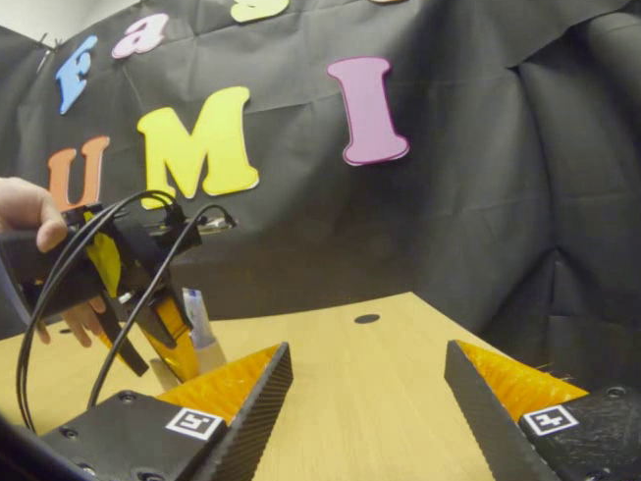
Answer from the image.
camera depth of the spot at pixel <308, 25>:
792 millimetres
camera depth of the spot at pixel <501, 409>:
76 millimetres
camera depth of the spot at pixel <462, 195>:
696 millimetres
camera depth of the spot at pixel <598, 320>:
471 millimetres
camera depth of the spot at pixel <293, 52>:
795 millimetres
camera depth of the spot at pixel <459, 169>:
693 millimetres
estimated depth of the spot at pixel <379, 325>:
587 millimetres
estimated 3D distance, the spot at pixel <293, 52> to the spot at pixel <308, 25>:
145 millimetres
